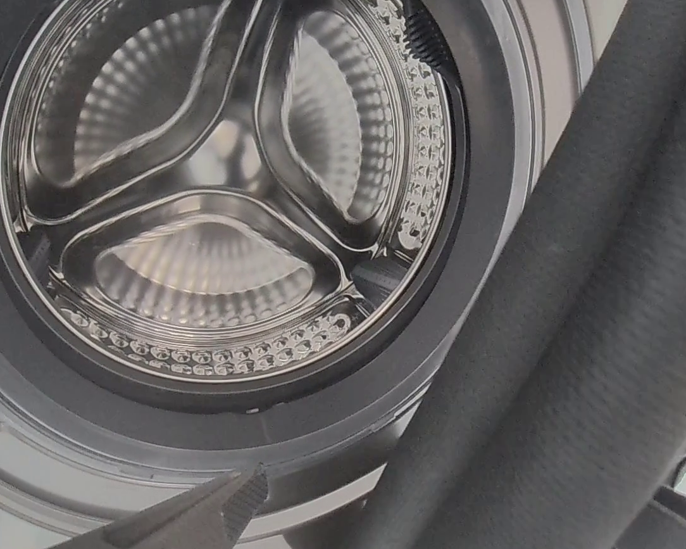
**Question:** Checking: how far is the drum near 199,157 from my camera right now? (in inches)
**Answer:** 14.9 in

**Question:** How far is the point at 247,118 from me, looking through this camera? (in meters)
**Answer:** 0.386 m

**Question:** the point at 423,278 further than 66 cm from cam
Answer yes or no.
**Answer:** No

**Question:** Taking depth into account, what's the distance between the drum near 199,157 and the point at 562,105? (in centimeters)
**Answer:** 37.7 cm

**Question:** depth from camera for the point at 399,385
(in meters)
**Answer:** 0.223 m

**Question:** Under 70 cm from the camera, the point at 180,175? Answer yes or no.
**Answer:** Yes

